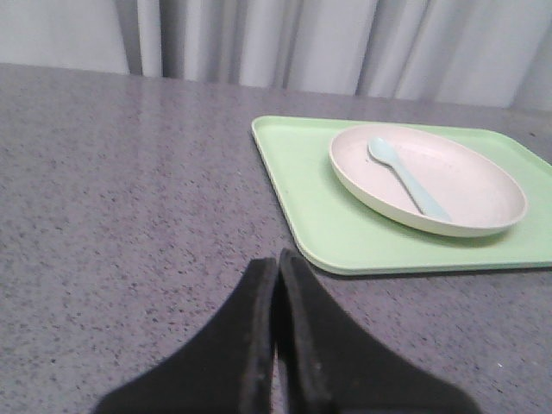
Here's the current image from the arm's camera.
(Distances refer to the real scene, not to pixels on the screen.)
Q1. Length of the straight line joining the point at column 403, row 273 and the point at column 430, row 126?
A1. Roughly 31.2 centimeters.

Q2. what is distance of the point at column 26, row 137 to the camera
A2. Roughly 41.6 centimeters.

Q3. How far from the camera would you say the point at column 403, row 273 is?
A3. Roughly 33.8 centimeters.

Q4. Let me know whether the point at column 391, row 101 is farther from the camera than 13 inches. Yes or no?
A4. Yes.

